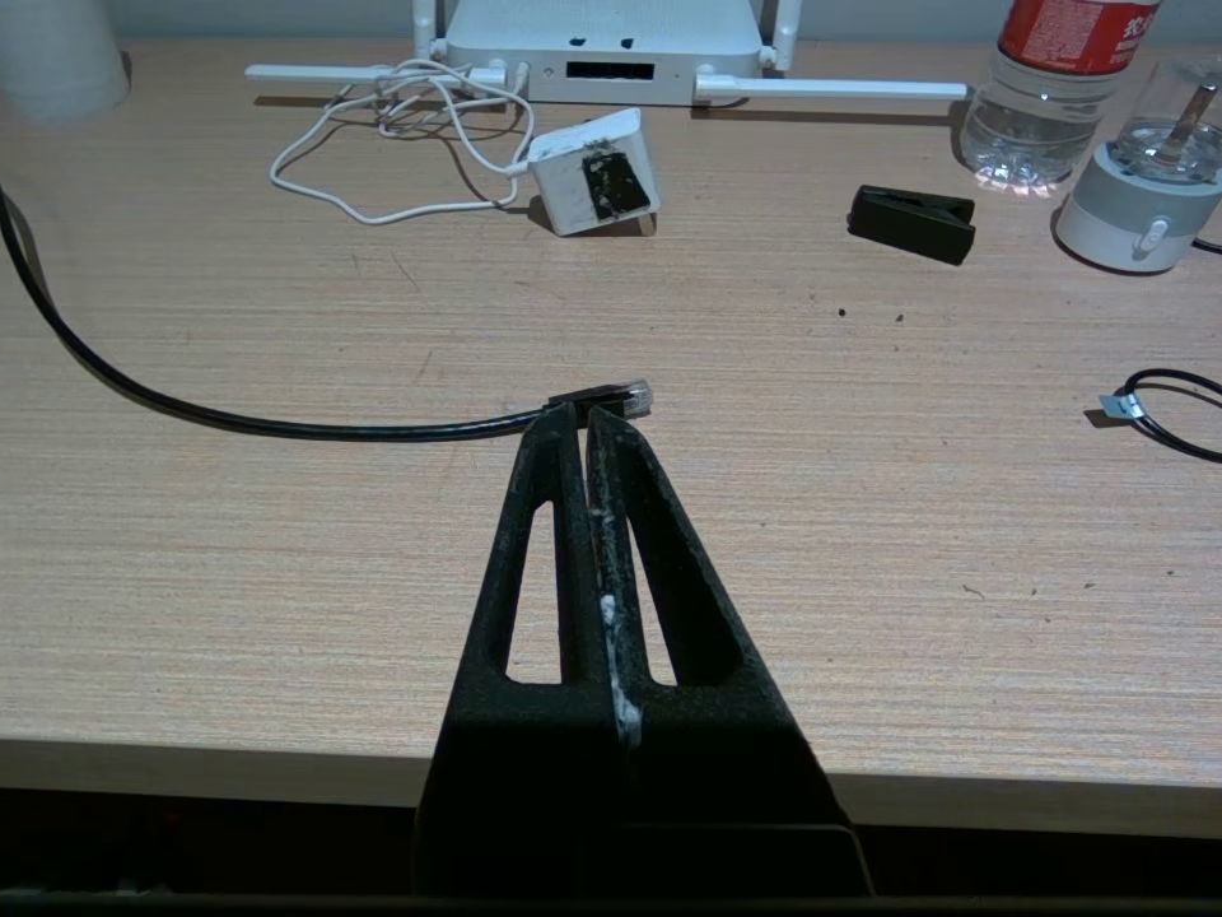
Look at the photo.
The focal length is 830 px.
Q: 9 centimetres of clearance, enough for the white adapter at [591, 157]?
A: yes
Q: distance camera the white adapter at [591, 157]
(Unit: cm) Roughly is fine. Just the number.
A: 43
